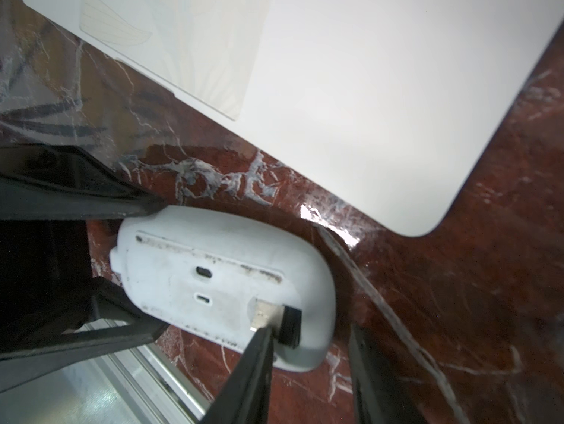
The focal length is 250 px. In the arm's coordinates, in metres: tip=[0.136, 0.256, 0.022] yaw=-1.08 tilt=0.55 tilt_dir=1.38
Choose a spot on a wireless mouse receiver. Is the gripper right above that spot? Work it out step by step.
Wireless mouse receiver: at (276, 319)
Where the gripper would land: (312, 340)
Error right in the image ≈ -0.012 m
Error up in the image ≈ 0.009 m
Image right, in the arm's axes = (cos(yaw), sin(yaw)) = (cos(-1.08), sin(-1.08)) = (0.471, -0.882)
Image up, in the arm's axes = (-sin(yaw), cos(yaw)) = (0.882, 0.471)
Move = error right * image right + error up * image up = -0.012 * (0.471, -0.882) + 0.009 * (0.882, 0.471) = (0.002, 0.015) m
Goal = tip + move = (0.136, 0.256) + (0.002, 0.015) = (0.138, 0.271) m
Length of the move = sqrt(0.002^2 + 0.015^2) = 0.015 m
Lined up (within 0.02 m)? 0.015 < 0.02, so yes
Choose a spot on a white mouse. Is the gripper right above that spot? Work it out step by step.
White mouse: at (211, 282)
Where the gripper would land: (312, 340)
Error right in the image ≈ -0.041 m
Error up in the image ≈ 0.017 m
Image right, in the arm's axes = (cos(yaw), sin(yaw)) = (cos(-1.08), sin(-1.08)) = (0.471, -0.882)
Image up, in the arm's axes = (-sin(yaw), cos(yaw)) = (0.882, 0.471)
Move = error right * image right + error up * image up = -0.041 * (0.471, -0.882) + 0.017 * (0.882, 0.471) = (-0.004, 0.044) m
Goal = tip + move = (0.136, 0.256) + (-0.004, 0.044) = (0.132, 0.300) m
Length of the move = sqrt((-0.004)^2 + 0.044^2) = 0.044 m
Lined up (within 0.02 m)? 0.044 >= 0.02, so no
